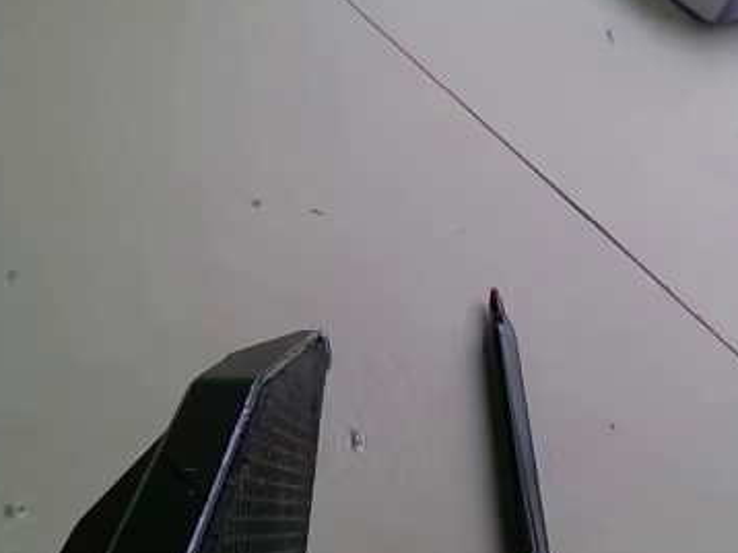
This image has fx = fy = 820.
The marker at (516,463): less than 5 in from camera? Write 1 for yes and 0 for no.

0

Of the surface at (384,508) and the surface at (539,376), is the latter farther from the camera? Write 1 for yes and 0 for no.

1

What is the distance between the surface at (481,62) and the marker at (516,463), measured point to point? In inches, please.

Between the surface at (481,62) and the marker at (516,463), the distance is 9.4 in.

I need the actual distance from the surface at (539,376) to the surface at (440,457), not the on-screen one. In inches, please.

distance from the surface at (539,376) to the surface at (440,457) is roughly 2.1 in

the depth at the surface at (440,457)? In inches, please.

The range from the camera to the surface at (440,457) is 9.4 in.

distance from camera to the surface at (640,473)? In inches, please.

The depth at the surface at (640,473) is 10.1 in.

